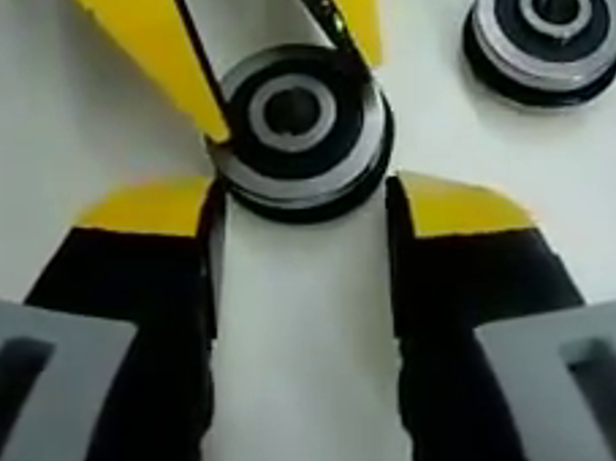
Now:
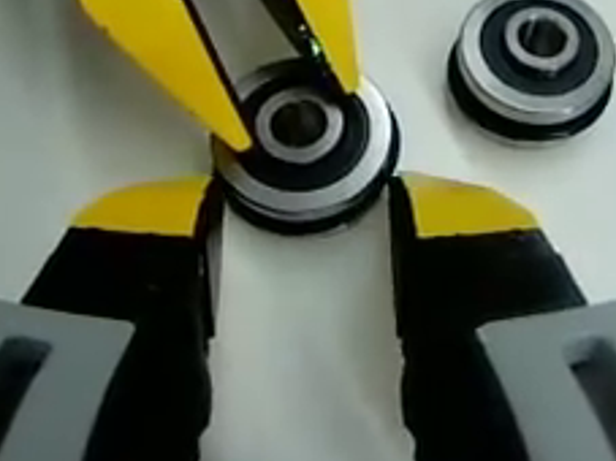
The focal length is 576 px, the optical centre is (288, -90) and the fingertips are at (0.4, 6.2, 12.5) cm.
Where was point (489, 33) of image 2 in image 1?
[504, 0]
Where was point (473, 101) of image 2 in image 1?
[487, 65]
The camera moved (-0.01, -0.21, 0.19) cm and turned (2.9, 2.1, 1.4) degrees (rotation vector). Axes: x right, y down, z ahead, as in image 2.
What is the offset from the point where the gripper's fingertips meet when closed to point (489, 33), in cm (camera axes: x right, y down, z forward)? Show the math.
Match in image 1: (504, 0)
Lens distortion: too large to triangulate
Estimated depth ≈ 13.9 cm
Right of the camera ≈ 5.1 cm
Down from the camera ≈ 3.2 cm
From the fingertips = (right, down, depth) - fingertips = (5.1, 3.2, 13.9) - (0.4, 6.2, 12.5) = (4.7, -3.0, 1.4) cm
If I closed now, would that point be between the fingertips? no
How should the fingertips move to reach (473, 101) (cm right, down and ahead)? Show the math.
Match in image 1: (487, 65)
Lens distortion: large, but it has little effect on this depth
With the camera's turn undone = (487, 65) rotated by (-2.9, -2.1, -1.4) degrees = (470, 90)
Shift in y = 90 - 101 = -11 px
Pixels from centre = 90 - (-90) = 180 px
Depth = (focal length × move down - pixels from centre × move ahead) / shift = (576 × (-0.21) - 180 × 0.19) / (-11) = (-120.96 - 34.2) / (-11) = -155.16 / (-11) = 14.1 cm
Right of the camera ≈ 4.9 cm
Down from the camera ≈ 5.1 cm
From the fingertips = (right, down, depth) - fingertips = (4.9, 5.1, 14.1) - (0.4, 6.2, 12.5) = (4.5, -1.1, 1.6) cm
If I closed now, would that point be between the fingertips? no
